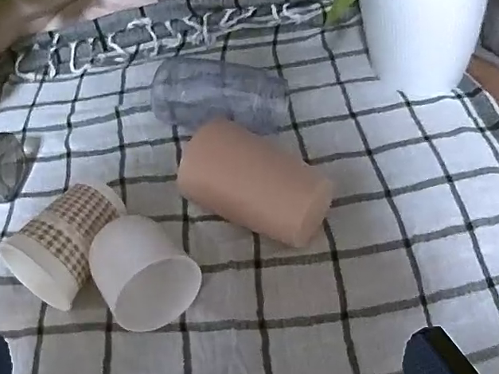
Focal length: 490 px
Can you estimate how wide the white cup at (x=148, y=283) actually is, in centimeters? A rough figure will do. -> 8 centimetres
Say the depth of the patterned cup at (x=46, y=255). Answer in centimeters. A rough figure will do. -> 34 centimetres
Tell me the distance between the white plant pot at (x=422, y=13) and the white cup at (x=148, y=283). Answer in centimeters. A rough figure will do. -> 33 centimetres
Find which of the white plant pot and the white cup at (x=148, y=283) lies farther from the camera. -> the white plant pot
